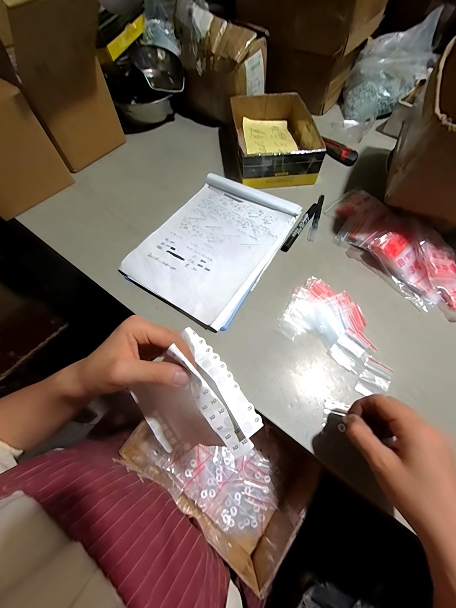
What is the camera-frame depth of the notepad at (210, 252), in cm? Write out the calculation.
Opposite edges: (244, 185), (168, 304)
Real size across the view: about 27.2 cm
Size in pixels = sqrt((244 - 168)^2 + (304 - 185)^2) = 141 px
Focal length: about 230 px
Distance = focal length * real size / size in pixels = 230 * 27.2 / 141 = 44.4 cm
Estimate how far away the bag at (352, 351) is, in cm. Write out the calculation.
Opposite edges: (364, 336), (339, 365)
Real size across the view: about 5.9 cm
Size in pixels = sqrt((364 - 339)^2 + (365 - 336)^2) = 38 px
Distance = focal length * real size / size in pixels = 230 * 5.9 / 38 = 35.7 cm
